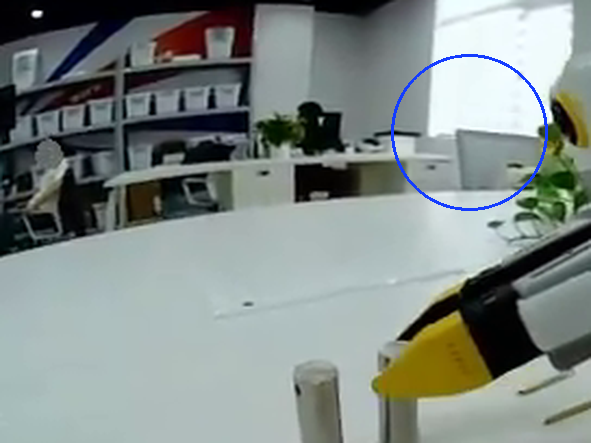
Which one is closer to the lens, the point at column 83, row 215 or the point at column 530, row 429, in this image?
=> The point at column 530, row 429.
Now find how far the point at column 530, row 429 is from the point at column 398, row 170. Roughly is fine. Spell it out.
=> Three hundred fifty-three centimetres.
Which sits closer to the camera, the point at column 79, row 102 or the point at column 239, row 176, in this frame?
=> The point at column 239, row 176.
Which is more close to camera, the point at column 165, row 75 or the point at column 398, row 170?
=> The point at column 398, row 170.
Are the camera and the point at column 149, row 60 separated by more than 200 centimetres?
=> Yep.
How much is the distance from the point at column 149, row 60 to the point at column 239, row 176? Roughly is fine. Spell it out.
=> Three hundred eight centimetres.
